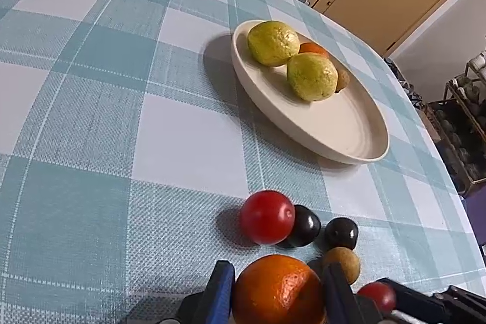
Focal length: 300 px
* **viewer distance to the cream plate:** 360 millimetres
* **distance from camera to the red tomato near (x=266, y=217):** 182 millimetres
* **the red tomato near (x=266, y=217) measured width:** 35 millimetres
